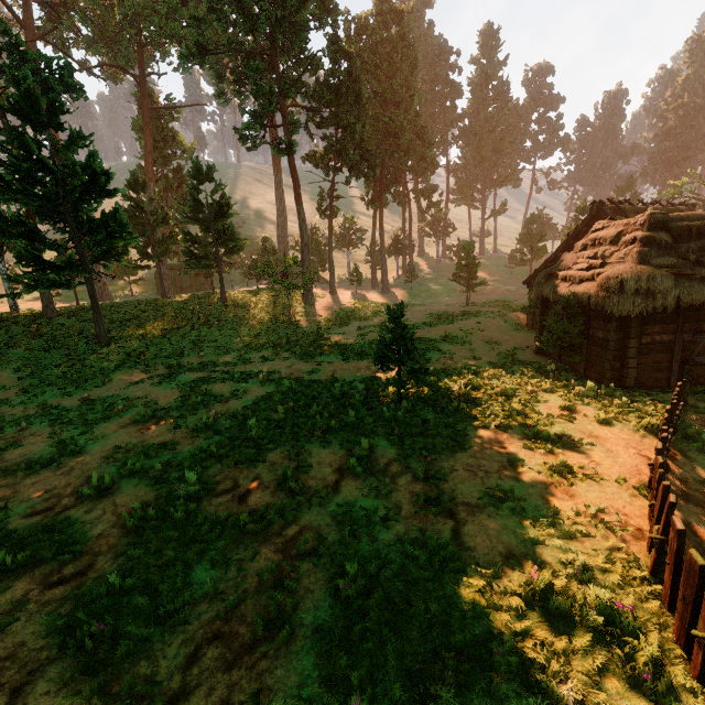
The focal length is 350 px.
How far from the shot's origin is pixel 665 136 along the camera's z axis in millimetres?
58812

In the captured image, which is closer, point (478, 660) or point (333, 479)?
point (478, 660)

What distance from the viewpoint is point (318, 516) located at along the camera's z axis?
7.32 m

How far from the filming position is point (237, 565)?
20.4ft

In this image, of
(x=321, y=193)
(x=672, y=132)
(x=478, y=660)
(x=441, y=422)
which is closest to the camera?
(x=478, y=660)

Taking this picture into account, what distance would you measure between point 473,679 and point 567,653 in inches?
51.7

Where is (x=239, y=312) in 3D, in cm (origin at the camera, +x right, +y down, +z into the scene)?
(-939, -334, 2931)

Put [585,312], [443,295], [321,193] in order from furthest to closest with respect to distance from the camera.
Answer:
[443,295]
[321,193]
[585,312]

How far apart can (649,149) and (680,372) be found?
3478 inches

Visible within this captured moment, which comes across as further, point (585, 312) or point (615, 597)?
point (585, 312)

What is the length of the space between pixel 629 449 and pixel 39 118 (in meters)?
29.6

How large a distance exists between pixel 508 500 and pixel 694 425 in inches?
259

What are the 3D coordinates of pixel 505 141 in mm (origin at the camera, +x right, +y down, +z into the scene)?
(23142, -31998, 53469)

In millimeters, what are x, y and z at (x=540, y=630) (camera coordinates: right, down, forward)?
(2473, 3662, 4641)

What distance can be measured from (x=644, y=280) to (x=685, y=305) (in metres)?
1.58

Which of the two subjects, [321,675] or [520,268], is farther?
[520,268]

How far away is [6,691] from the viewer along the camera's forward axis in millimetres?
4516

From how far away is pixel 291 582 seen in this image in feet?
18.7

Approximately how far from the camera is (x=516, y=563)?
5.66 meters

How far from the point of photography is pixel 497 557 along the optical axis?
19.0ft

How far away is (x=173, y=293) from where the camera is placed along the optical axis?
42.2m

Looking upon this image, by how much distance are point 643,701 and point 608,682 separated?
0.31 metres

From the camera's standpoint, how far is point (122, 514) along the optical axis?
25.7ft
